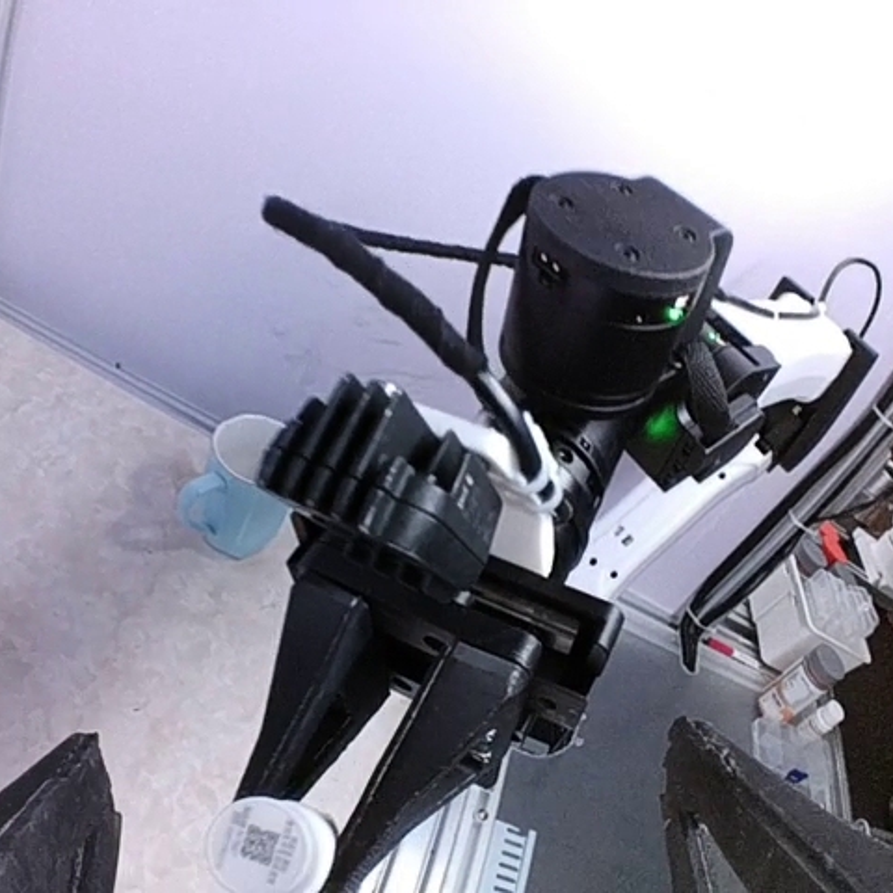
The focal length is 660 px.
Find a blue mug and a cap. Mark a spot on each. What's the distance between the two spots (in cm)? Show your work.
Blue mug: pixel (235, 512), depth ≈ 52.9 cm
Cap: pixel (268, 845), depth ≈ 12.6 cm
Offset across the image ≈ 10.0 cm
Depth offset = 52.9 − 12.6 = 40.3 cm
Total distance = √(offset across the image² + depth offset²) = √(10.0² + 40.3²) = 41.5 cm
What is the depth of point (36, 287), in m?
0.755
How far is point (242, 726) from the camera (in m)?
0.464
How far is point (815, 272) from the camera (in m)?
0.485
